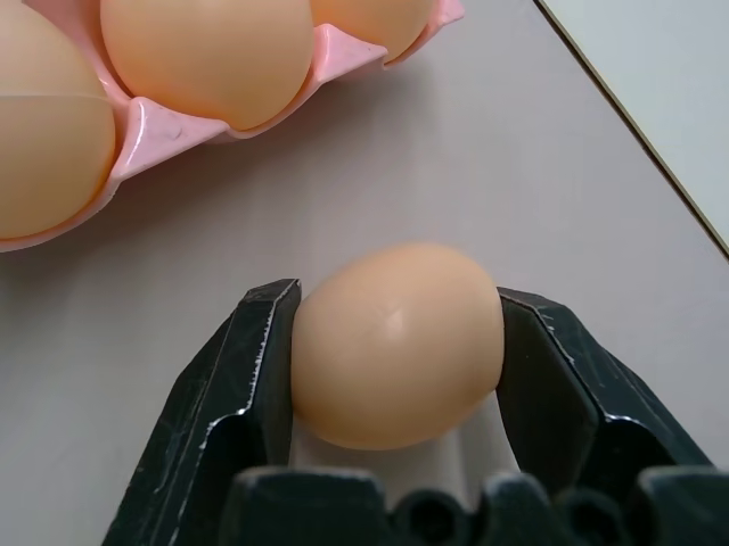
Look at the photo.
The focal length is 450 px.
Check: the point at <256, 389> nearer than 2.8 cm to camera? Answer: no
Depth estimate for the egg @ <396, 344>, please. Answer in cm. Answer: 8 cm
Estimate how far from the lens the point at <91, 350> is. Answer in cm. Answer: 9 cm
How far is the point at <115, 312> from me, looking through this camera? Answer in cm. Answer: 9 cm
